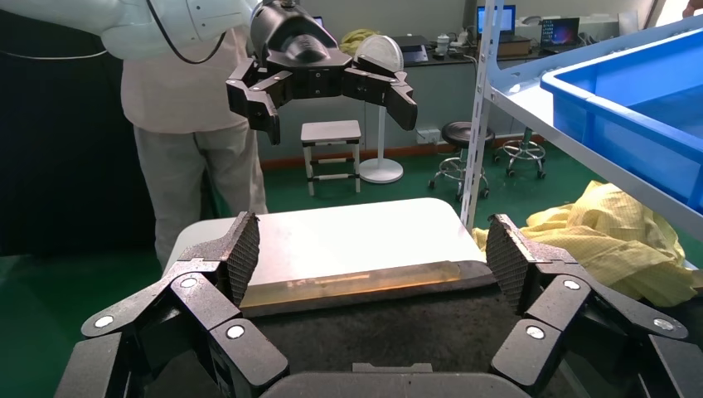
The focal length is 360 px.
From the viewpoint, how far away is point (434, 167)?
2649 millimetres

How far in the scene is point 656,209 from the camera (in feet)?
1.080

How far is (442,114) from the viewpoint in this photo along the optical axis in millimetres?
2685

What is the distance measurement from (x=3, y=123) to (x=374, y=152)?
6.690 ft

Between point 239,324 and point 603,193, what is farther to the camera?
point 603,193

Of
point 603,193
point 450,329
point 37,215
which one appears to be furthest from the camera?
point 37,215

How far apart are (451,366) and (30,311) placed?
1996mm

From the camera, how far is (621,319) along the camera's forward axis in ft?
0.302

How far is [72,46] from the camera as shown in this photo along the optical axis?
140.6 cm

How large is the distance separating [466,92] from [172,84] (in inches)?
84.49

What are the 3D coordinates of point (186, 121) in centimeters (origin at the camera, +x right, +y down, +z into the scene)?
(-49.6, -24.0, 106.4)

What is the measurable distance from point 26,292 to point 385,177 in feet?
6.662

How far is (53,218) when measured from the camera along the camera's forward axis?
1781mm

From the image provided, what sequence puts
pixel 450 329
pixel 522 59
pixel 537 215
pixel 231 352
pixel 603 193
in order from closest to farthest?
pixel 231 352, pixel 450 329, pixel 603 193, pixel 537 215, pixel 522 59

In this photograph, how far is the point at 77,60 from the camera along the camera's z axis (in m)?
1.429

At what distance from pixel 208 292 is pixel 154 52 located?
56.6 cm

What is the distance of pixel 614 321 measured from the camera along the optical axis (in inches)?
3.71

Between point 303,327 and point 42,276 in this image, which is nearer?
point 303,327

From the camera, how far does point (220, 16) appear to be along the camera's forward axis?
0.517 m

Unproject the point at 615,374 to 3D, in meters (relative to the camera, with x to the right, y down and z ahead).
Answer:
(0.070, 0.046, 0.096)

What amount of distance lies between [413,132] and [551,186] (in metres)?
1.029

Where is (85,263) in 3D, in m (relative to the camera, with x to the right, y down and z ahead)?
(-1.411, 0.319, 1.884)

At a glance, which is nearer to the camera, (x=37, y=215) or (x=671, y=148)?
(x=671, y=148)
